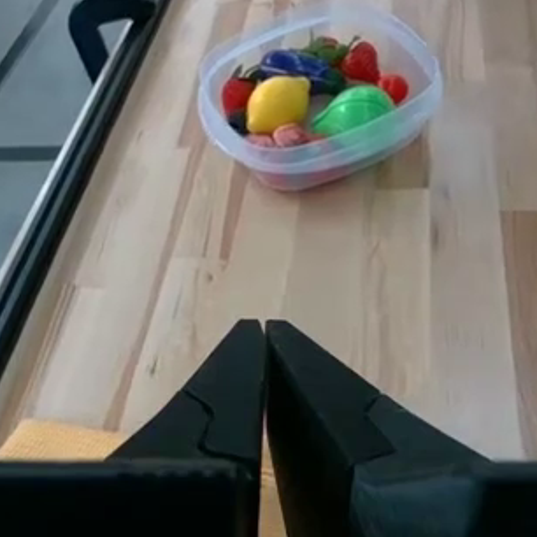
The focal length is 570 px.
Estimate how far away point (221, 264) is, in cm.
40.4
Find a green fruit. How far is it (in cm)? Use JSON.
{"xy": [362, 104], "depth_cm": 40.4}
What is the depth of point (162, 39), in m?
0.61
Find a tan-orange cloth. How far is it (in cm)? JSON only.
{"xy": [42, 441], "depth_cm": 33.6}
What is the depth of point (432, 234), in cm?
38.0
